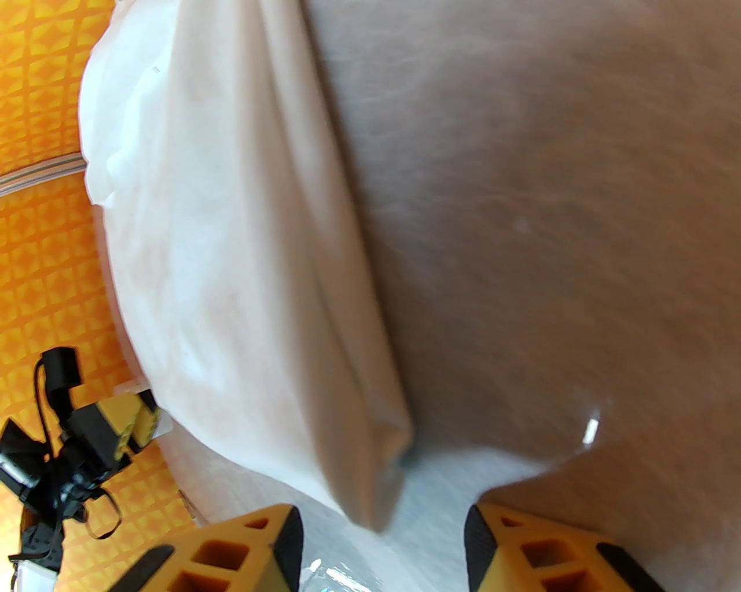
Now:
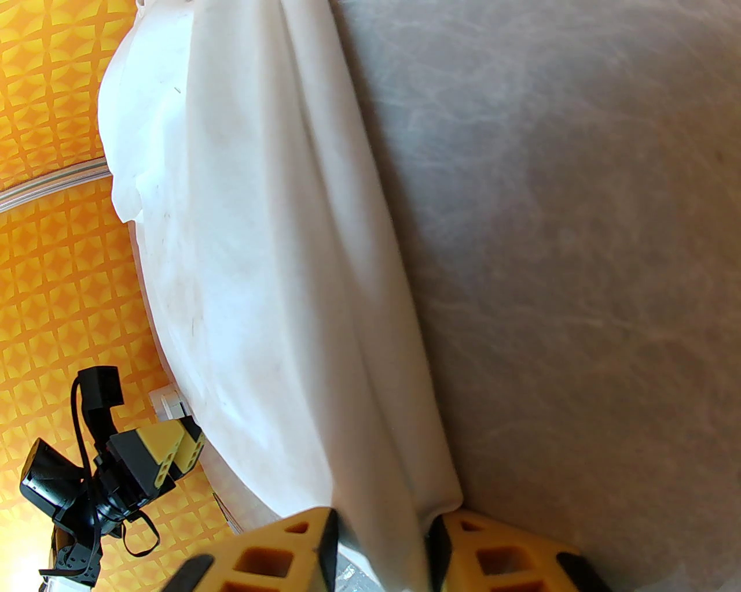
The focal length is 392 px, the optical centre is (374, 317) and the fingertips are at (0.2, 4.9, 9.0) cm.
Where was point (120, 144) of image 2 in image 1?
[98, 122]
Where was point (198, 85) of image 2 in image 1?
[181, 53]
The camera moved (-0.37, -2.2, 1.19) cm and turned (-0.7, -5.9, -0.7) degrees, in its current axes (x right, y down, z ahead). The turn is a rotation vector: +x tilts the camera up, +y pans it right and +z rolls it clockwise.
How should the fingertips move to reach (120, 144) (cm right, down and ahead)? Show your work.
In image 1: (98, 122)
Lens distortion: too large to triangulate
Depth: about 19.0 cm
Right of the camera: about -16.6 cm
Down from the camera: about -11.3 cm
From the fingertips = (right, down, depth) - fingertips = (-16.6, -11.3, 19.0) - (0.2, 4.9, 9.0) = (-16.8, -16.2, 10.0) cm
Between the fingers? no
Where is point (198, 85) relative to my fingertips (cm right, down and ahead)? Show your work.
In image 1: (181, 53)
Lens distortion: too large to triangulate
Depth: about 9.3 cm
Right of the camera: about -5.4 cm
Down from the camera: about -7.2 cm
From the fingertips = (right, down, depth) - fingertips = (-5.4, -7.2, 9.3) - (0.2, 4.9, 9.0) = (-5.6, -12.1, 0.3) cm
Between the fingers? no
